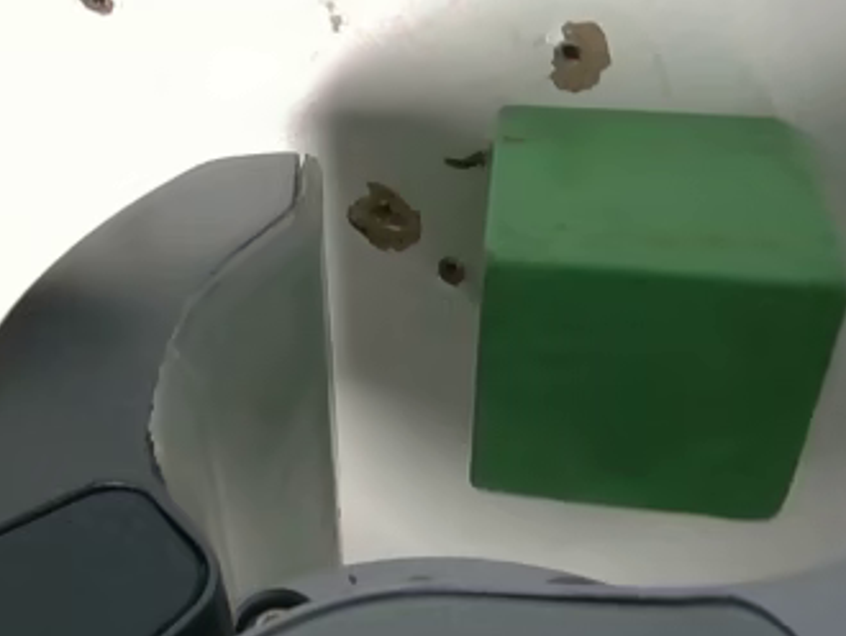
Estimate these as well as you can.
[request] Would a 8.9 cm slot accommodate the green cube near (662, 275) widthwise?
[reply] yes
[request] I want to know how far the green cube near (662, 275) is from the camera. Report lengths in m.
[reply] 0.112
